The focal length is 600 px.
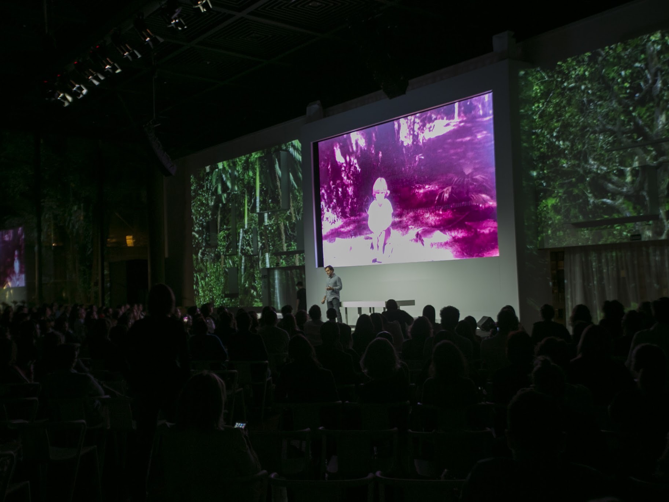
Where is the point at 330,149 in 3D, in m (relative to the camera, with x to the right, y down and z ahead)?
(-0.08, -2.20, 13.05)

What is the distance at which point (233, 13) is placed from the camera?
9969 mm

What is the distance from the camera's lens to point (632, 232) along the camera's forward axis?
8891mm

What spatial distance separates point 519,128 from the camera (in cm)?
979

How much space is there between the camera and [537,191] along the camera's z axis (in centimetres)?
996

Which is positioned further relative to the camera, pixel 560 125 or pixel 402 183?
pixel 402 183

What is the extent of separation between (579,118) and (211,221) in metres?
10.9

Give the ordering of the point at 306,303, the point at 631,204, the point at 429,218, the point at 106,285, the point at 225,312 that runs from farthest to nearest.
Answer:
1. the point at 106,285
2. the point at 306,303
3. the point at 429,218
4. the point at 631,204
5. the point at 225,312

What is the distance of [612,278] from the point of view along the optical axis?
907 centimetres

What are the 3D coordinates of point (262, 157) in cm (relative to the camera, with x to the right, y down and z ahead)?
(-186, -242, 1552)

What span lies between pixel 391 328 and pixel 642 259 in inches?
173

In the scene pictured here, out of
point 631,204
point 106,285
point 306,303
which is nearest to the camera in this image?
point 631,204

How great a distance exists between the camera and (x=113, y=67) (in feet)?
30.4

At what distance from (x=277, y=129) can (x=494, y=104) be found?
6.60 meters

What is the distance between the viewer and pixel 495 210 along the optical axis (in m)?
9.99

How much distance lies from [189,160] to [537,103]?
38.5 feet

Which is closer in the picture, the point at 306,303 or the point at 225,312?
the point at 225,312

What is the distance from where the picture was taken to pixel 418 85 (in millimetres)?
11609

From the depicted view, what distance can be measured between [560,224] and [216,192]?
409 inches

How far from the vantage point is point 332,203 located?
12938mm

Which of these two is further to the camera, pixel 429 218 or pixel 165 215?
pixel 165 215

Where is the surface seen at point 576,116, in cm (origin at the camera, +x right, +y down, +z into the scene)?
(380, -212, 943)

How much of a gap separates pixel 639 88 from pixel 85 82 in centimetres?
862
